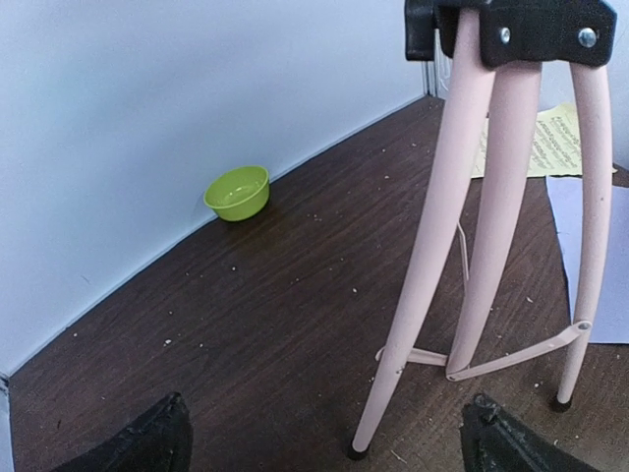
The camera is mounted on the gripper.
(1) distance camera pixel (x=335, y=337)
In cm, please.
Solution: Around 34.9 centimeters.
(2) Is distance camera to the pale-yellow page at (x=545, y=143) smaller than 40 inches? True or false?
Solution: true
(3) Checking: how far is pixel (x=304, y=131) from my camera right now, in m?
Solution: Maybe 0.617 meters.
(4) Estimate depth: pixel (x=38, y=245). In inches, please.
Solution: Roughly 15.6 inches.
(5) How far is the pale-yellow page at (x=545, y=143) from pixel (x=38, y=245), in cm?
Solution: I'd say 90.4 centimeters.
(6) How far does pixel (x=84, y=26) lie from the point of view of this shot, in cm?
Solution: Around 30.5 centimeters.
